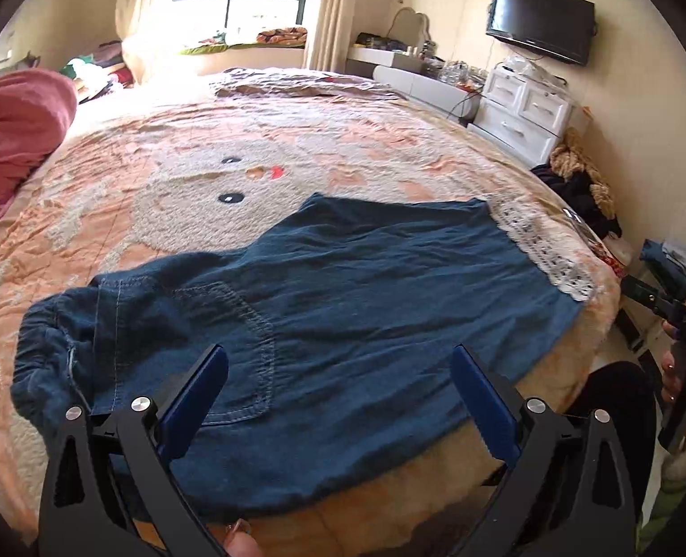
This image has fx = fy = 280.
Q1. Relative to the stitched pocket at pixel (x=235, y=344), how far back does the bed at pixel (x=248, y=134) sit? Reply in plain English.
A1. The depth gap between the stitched pocket at pixel (x=235, y=344) and the farther bed at pixel (x=248, y=134) is 0.278 m.

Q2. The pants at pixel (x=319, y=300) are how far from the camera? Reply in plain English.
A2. Seen from the camera, the pants at pixel (x=319, y=300) lie at a depth of 0.183 m.

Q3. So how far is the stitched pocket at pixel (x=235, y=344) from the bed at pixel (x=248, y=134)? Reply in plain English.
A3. distance from the stitched pocket at pixel (x=235, y=344) to the bed at pixel (x=248, y=134) is roughly 0.423 m

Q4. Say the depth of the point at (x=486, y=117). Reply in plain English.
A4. The depth of the point at (x=486, y=117) is 1.220 m.

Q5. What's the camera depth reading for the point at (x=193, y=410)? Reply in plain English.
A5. The point at (x=193, y=410) is at a depth of 0.075 m.

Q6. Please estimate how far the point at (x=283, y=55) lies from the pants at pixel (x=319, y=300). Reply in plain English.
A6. The estimated distance from the pants at pixel (x=319, y=300) to the point at (x=283, y=55) is 2.997 m.

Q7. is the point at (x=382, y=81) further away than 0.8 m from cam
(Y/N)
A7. Y.

